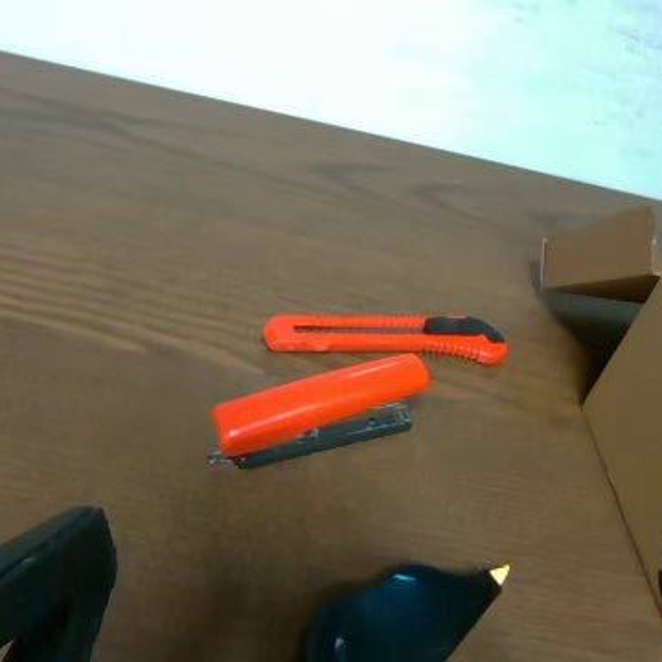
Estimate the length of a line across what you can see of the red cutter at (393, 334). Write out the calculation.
Actual size ≈ 14.4 cm
Edges: (265, 327), (504, 341)
Size in pixels = sqrt((504 - 265)^2 + (341 - 327)^2) = 239 px
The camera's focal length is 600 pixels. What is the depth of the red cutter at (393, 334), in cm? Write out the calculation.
Depth = focal length * actual size / size in pixels = 600 * 14.4 / 239 = 36.2 cm
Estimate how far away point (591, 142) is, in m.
0.59
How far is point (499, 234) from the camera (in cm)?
49.3
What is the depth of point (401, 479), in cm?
28.9
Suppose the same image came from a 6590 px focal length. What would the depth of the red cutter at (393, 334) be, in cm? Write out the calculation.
Depth = focal length * actual size / size in pixels = 6590 * 14.4 / 239 = 397.1 cm
